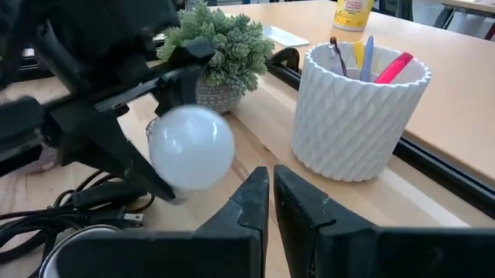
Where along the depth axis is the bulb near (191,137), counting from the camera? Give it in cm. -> 16.4
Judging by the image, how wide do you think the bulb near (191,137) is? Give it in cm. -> 5.6
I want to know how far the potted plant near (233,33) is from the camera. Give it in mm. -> 305
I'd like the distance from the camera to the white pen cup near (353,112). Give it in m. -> 0.221
